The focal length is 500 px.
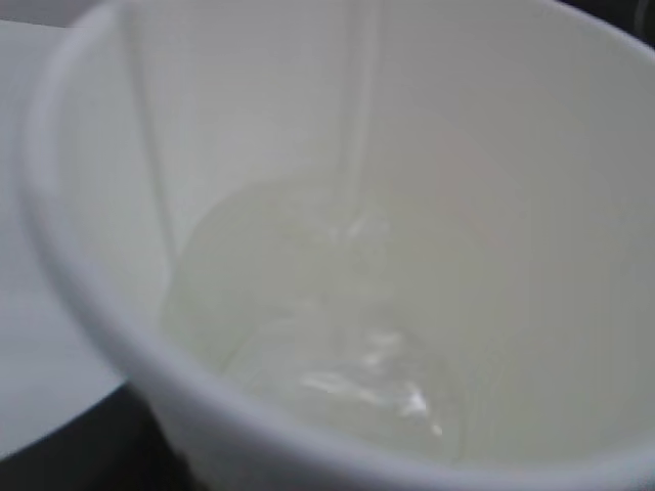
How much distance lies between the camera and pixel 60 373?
0.599 ft

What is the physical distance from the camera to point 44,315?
0.200 metres

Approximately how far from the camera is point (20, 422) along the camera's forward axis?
167mm

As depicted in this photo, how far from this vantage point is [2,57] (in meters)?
0.363

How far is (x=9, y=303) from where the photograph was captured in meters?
0.202

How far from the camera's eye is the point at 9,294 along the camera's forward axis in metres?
0.206

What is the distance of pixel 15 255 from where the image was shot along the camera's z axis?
22.2 cm
